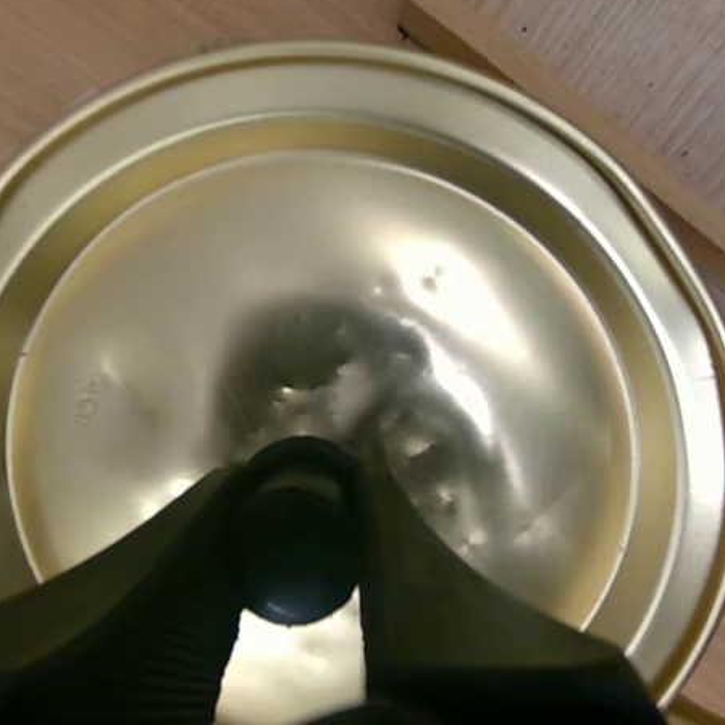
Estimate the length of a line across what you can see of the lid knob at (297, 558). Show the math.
Real size ≈ 3.6 cm
Endpoints: (297, 438), (297, 624)
Size in the image = 624 - 438 = 186 px
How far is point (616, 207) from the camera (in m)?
0.12
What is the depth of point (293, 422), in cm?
13.2
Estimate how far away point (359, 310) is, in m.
0.13
